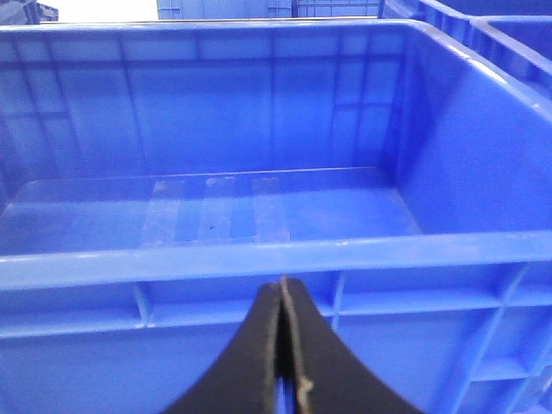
Is the empty box at (x=216, y=260) located on the left relative to the gripper in this image? Yes or no? -> Yes.
What's the vertical misalignment between the gripper heading and the empty box at (x=216, y=260), seen in the wrist cam? Give it in cm. -> up: 0.4
how far do the fingers have to go forward to get to the empty box at (x=216, y=260)
Give it in cm. Number only. -> 2.3
